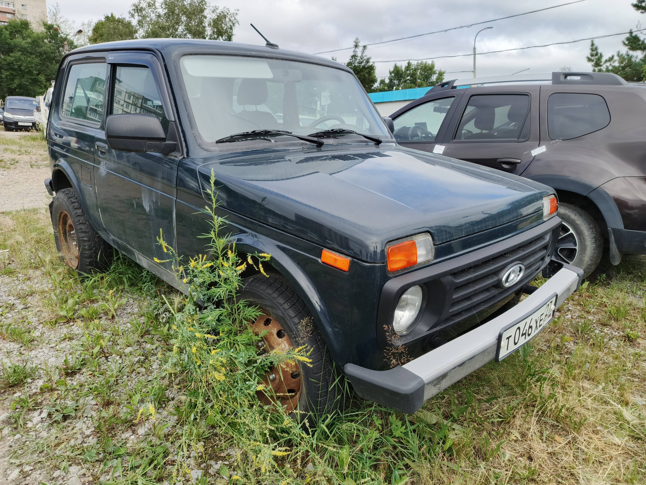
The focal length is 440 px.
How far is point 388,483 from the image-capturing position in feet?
6.43

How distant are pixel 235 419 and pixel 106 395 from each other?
0.89 m

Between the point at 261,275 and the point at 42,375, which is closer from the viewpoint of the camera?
the point at 261,275

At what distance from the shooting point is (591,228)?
3.92 meters

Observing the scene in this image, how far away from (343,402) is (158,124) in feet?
5.61

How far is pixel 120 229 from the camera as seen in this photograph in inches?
125

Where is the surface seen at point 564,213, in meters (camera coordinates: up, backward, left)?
(0.26, -3.97, -2.16)

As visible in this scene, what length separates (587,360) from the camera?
2.84 m

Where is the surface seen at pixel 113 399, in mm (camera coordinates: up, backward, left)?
(-864, -2445, 1155)

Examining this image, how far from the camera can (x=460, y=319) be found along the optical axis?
6.43 feet

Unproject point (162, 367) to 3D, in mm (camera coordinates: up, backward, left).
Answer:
(-735, -2607, 940)

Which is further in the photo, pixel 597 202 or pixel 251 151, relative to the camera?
pixel 597 202

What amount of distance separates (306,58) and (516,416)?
106 inches

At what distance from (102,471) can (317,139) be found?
2.06m

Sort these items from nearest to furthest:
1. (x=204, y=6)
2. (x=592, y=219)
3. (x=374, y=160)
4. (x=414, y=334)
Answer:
(x=414, y=334) < (x=374, y=160) < (x=592, y=219) < (x=204, y=6)

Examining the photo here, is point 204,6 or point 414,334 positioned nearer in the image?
point 414,334

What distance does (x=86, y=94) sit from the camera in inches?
143

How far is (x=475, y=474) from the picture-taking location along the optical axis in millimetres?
1979

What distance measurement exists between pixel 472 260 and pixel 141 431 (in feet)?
5.96

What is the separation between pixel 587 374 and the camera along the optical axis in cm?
274

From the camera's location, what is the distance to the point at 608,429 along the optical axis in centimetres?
229

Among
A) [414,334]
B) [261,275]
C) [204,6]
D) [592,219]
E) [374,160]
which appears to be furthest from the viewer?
[204,6]

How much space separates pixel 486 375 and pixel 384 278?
140 centimetres
